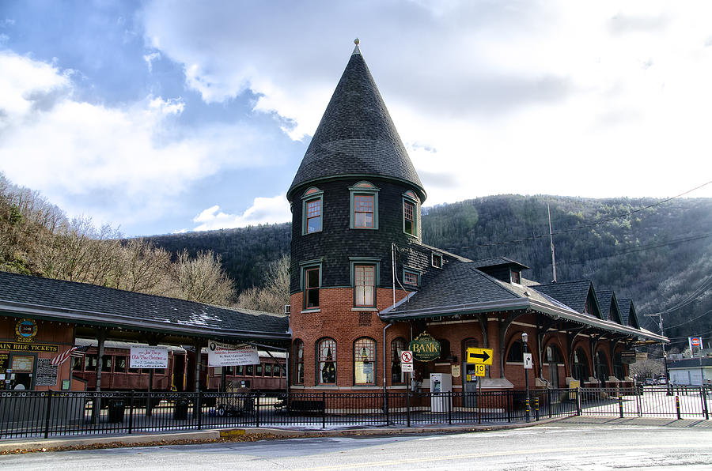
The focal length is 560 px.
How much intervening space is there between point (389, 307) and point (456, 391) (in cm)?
463

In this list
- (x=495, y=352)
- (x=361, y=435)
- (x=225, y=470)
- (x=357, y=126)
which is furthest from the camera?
(x=357, y=126)

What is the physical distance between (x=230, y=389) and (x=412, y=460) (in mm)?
19566

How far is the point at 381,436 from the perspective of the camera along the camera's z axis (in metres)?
16.8

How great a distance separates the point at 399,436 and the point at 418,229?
1367 cm

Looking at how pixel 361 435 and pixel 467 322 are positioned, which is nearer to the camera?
pixel 361 435

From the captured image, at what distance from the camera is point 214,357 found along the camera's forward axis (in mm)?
23828

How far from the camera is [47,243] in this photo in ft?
141

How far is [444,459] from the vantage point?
35.8ft

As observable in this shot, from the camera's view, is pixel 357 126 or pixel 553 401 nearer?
pixel 553 401

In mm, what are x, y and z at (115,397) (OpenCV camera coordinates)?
(-7271, 4899, 16859)

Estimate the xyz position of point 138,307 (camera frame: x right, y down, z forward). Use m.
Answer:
(-8.53, 2.84, 21.86)

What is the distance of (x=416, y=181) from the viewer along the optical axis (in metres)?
27.7

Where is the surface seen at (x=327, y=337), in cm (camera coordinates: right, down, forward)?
(-129, 452, 2478)

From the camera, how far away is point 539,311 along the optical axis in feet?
69.5

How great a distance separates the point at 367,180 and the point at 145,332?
38.1ft

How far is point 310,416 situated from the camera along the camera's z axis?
2302 cm

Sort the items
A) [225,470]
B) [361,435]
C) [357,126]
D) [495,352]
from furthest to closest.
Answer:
[357,126] > [495,352] > [361,435] > [225,470]

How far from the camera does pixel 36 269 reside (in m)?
41.0

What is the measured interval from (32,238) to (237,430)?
35.2 metres

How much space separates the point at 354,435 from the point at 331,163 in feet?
43.4

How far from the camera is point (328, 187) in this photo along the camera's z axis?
2627 cm

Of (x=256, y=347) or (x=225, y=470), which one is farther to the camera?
(x=256, y=347)
